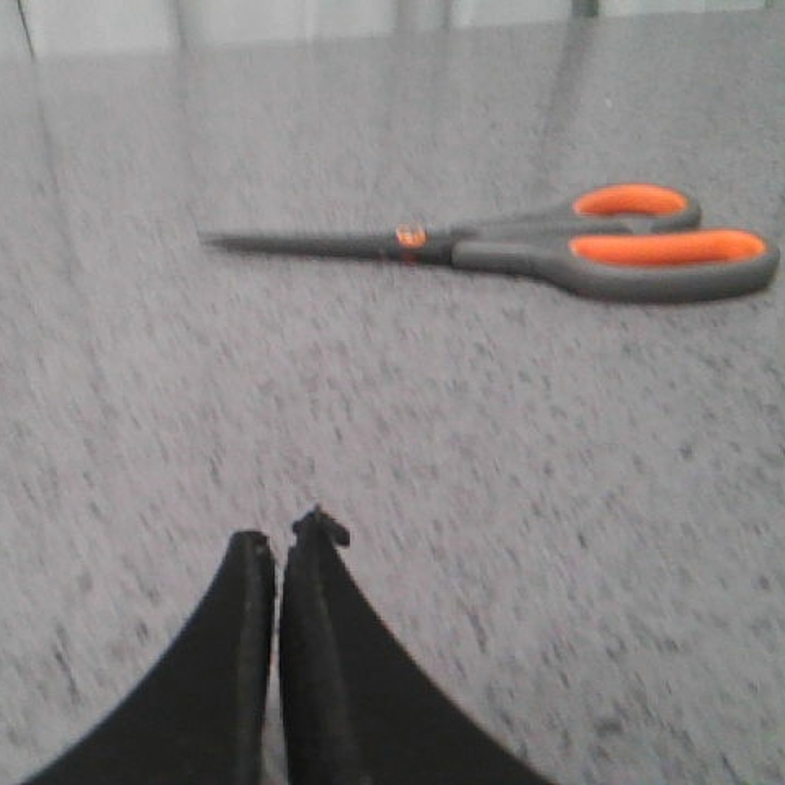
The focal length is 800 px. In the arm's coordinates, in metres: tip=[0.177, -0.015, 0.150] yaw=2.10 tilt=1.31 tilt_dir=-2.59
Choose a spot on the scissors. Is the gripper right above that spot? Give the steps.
Scissors: pixel (627, 241)
Where the gripper would land: (291, 762)
Error right in the picture ≈ 0.118 m
Error up in the picture ≈ 0.173 m
Picture right, in the arm's axes = (cos(yaw), sin(yaw)) = (cos(2.10), sin(2.10)) = (-0.505, 0.863)
Picture up, in the arm's axes = (-sin(yaw), cos(yaw)) = (-0.863, -0.505)
Move = error right × picture right + error up × picture up = 0.118 × (-0.505, 0.863) + 0.173 × (-0.863, -0.505) = (-0.209, 0.014) m
New position = tip + move = (0.177, -0.015) + (-0.209, 0.014) = (-0.032, -0.001) m
Length of the move = √((-0.209)² + 0.014²) = 0.209 m
Lined up (within 0.02 m)? 0.209 ≥ 0.02, so no
